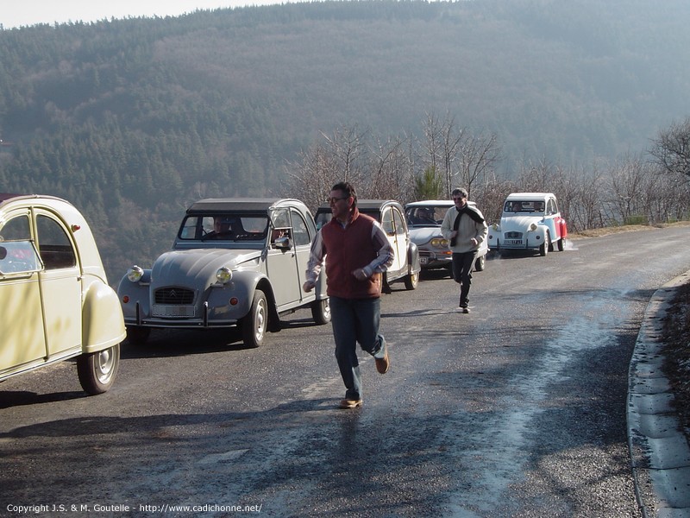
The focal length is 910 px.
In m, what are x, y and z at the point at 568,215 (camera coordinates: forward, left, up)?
(58.72, -14.43, 2.81)

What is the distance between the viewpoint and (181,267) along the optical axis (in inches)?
432

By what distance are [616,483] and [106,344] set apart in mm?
4496

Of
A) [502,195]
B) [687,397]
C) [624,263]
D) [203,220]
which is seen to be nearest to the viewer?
[687,397]

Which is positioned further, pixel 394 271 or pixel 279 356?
pixel 394 271

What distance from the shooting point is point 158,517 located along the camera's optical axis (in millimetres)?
4801

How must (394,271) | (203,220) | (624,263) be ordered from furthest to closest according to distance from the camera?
(624,263)
(394,271)
(203,220)

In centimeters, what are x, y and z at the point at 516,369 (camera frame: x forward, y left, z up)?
(922, -173, -112)

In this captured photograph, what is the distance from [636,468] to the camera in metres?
5.87

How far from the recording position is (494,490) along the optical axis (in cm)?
531

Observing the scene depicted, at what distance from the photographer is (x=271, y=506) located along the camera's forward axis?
16.3 feet

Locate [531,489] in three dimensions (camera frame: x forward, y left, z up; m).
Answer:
(5.36, -1.10, -1.36)

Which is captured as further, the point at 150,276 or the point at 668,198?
the point at 668,198

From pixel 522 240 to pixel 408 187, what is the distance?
446 inches

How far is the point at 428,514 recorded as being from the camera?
488 centimetres

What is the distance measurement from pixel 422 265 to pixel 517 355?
10.0 m

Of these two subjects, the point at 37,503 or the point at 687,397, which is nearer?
the point at 37,503

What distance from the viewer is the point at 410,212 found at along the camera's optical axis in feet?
72.1

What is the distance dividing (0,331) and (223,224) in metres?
5.94

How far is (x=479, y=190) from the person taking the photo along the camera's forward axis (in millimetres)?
43844

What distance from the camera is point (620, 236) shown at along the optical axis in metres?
37.8

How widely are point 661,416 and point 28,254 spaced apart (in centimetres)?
516

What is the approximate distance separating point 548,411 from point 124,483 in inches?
141
